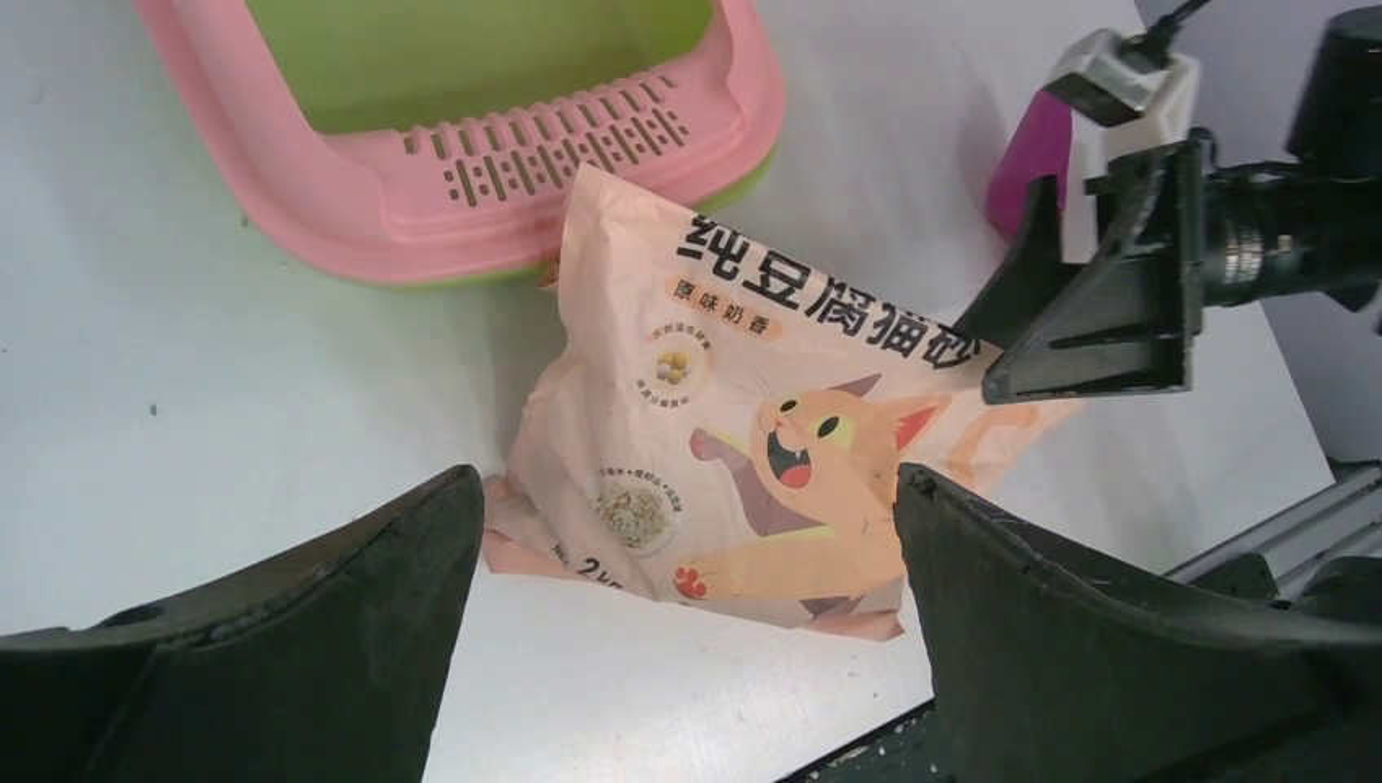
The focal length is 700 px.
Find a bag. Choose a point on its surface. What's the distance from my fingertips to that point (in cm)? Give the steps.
Where the fingertips would meet: at (687, 479), depth ≈ 14.9 cm
Bag: at (745, 390), depth ≈ 31.9 cm
Forward = object depth - fingertip depth = 31.9 - 14.9 = 17.0 cm
Right of the fingertips ≈ 2.5 cm
Down from the fingertips ≈ -2.0 cm
Straight-line distance = sqrt(forward^2 + right^2 + down^2) = sqrt(17.0^2 + 2.5^2 + (-2.0)^2) = 17.3 cm
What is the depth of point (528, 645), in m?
0.36
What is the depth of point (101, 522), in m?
0.32
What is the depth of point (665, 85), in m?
0.36
